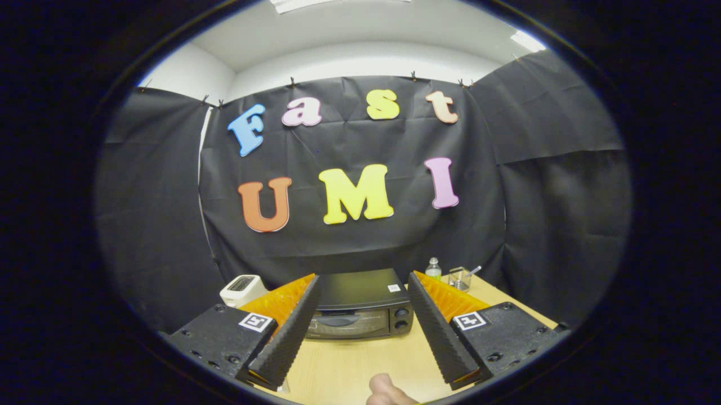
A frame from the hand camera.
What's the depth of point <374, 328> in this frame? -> 39.0cm
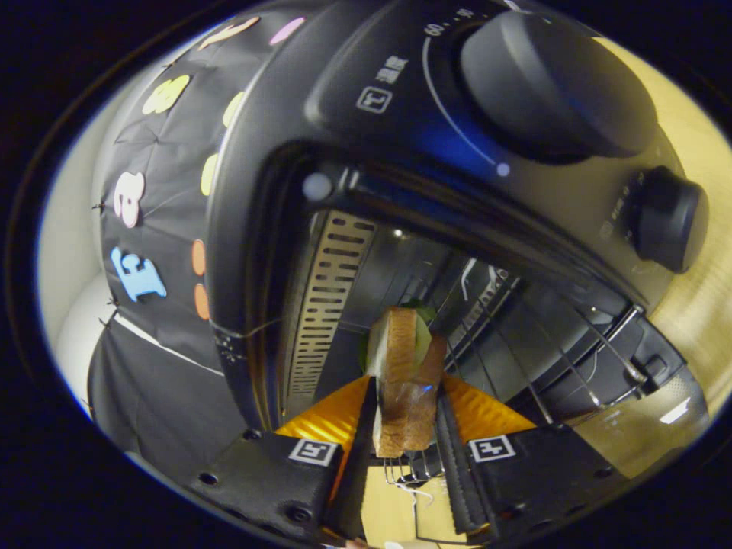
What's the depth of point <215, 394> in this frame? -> 76.2cm
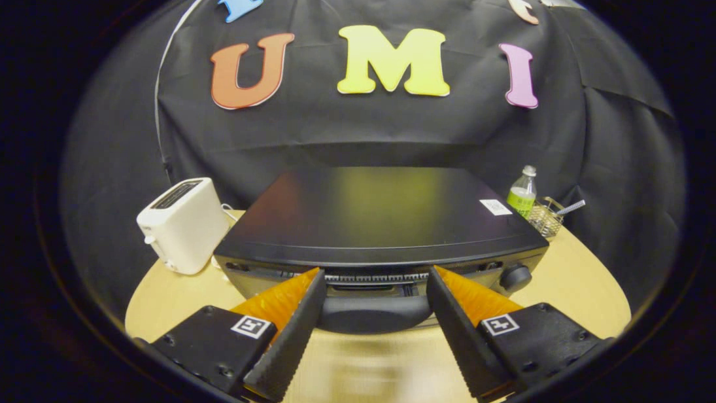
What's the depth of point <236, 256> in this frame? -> 15.1cm
